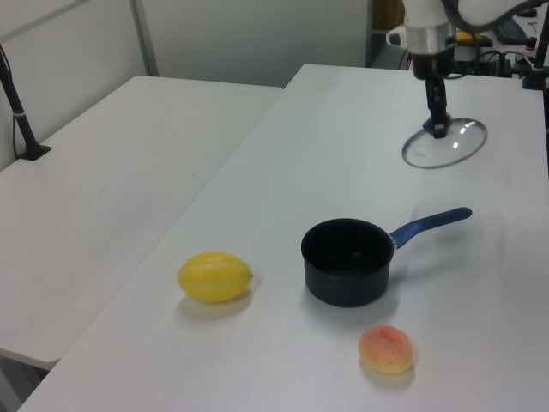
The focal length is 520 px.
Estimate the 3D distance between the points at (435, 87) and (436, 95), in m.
0.02
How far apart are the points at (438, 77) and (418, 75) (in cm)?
3.8
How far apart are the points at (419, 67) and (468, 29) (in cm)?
15.3
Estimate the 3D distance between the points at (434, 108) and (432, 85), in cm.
4.4
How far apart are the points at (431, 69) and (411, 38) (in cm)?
6.9
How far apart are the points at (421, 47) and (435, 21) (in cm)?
5.0
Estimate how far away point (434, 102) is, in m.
0.96
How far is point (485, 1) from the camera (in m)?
0.77
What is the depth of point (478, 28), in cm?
80.8
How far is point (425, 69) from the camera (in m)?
0.96
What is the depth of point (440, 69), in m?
0.95
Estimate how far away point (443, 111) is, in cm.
97.2
